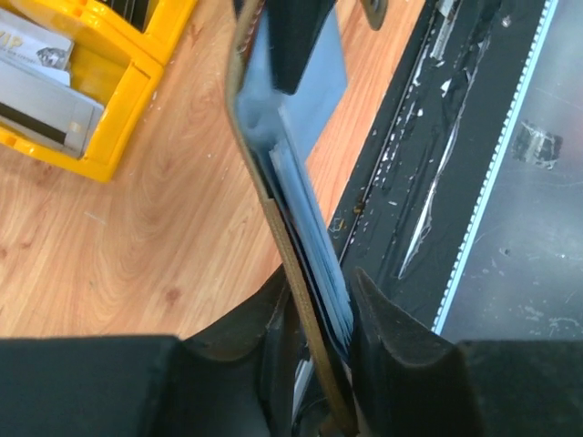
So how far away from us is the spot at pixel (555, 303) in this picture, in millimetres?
approx. 421 millimetres
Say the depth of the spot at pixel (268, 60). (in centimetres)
approx. 11.4 centimetres
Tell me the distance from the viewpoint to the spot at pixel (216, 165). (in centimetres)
approx. 40.1 centimetres
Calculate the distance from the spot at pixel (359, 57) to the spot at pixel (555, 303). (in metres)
approx. 0.353 metres
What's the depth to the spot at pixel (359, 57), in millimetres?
approx. 416 millimetres
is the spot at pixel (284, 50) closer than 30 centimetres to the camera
yep
